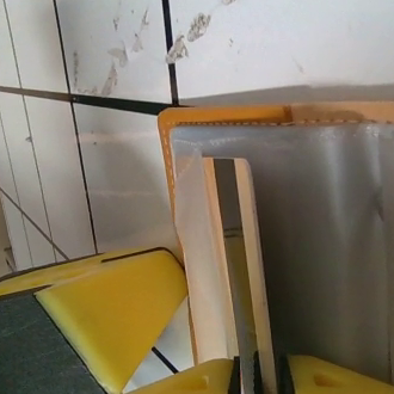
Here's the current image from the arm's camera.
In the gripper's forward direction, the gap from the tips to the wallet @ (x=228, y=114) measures 3.6cm.
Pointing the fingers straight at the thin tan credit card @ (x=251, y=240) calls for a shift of 0.2cm left and 3.1cm up.
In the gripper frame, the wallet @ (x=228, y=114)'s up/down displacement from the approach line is 4.4cm up.
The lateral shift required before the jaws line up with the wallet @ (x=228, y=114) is 0.7cm left.
